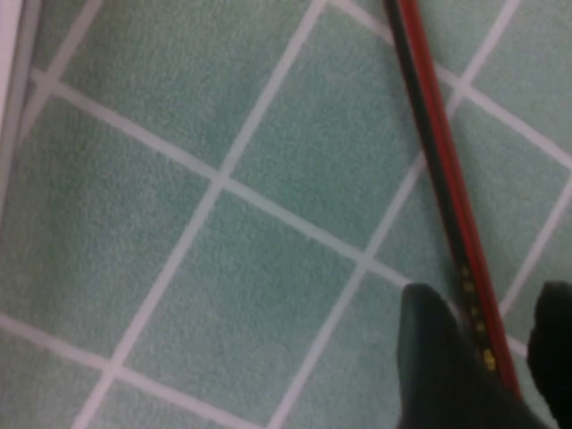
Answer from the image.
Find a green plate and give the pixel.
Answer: Green plate not found.
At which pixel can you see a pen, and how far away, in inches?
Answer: (440, 171), 5.1 in
